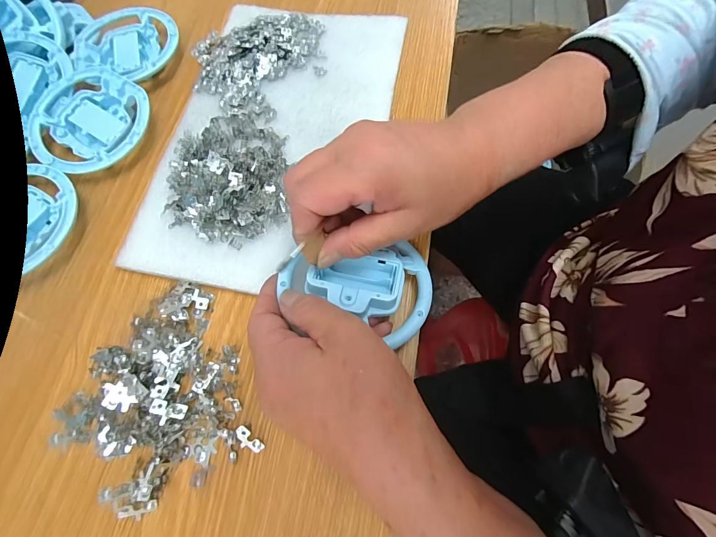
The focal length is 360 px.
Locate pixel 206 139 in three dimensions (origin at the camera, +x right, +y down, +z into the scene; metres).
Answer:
(-0.131, -0.112, 0.308)

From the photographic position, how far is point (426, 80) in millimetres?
344

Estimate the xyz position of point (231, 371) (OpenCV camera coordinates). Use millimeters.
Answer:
(-88, 72, 247)

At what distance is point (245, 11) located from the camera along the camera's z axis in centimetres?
37.9

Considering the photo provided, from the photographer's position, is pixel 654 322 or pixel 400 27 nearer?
pixel 654 322

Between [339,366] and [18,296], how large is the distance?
0.282m

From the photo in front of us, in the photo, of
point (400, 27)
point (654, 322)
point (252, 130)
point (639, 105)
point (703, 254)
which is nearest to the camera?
point (703, 254)

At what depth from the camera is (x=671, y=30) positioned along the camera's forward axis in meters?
0.232

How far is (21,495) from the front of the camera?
0.744 ft

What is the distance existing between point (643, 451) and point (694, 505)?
29mm

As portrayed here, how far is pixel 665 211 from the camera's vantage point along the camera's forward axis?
0.749 feet

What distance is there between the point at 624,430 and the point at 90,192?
435mm

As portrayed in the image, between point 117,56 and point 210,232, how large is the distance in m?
0.244

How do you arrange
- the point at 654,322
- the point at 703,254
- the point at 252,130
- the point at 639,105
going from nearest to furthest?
1. the point at 703,254
2. the point at 654,322
3. the point at 639,105
4. the point at 252,130

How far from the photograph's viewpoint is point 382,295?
0.726 feet

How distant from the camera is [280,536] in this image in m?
0.212

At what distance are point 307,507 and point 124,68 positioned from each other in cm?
41.9

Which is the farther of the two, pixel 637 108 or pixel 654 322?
pixel 637 108

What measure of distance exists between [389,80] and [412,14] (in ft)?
0.360

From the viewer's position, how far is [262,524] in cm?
21.4

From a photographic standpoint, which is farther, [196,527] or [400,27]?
[400,27]

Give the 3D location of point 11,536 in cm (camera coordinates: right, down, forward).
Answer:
(-21.3, 16.5, 21.8)

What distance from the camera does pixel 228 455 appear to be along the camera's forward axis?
0.747 feet
